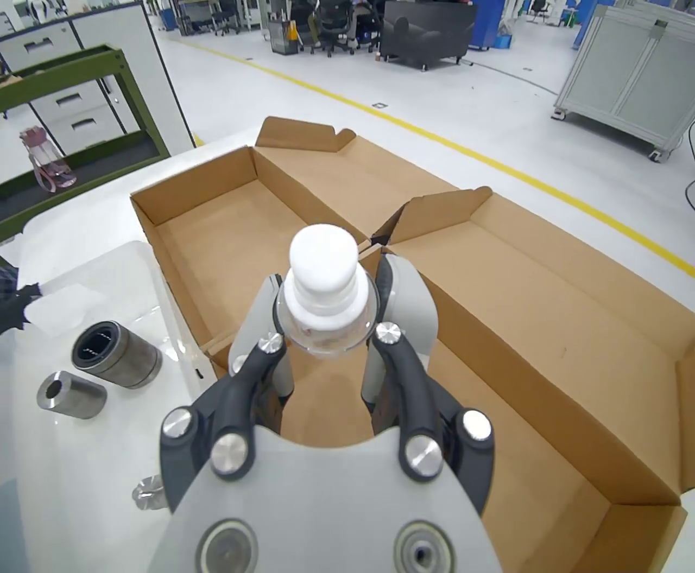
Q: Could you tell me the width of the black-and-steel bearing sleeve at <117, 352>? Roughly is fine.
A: 5 centimeters
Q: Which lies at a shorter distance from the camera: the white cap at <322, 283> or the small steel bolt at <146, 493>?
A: the white cap
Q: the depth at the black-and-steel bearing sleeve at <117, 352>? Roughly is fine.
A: 24 centimeters
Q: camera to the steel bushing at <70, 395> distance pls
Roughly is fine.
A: 24 centimeters
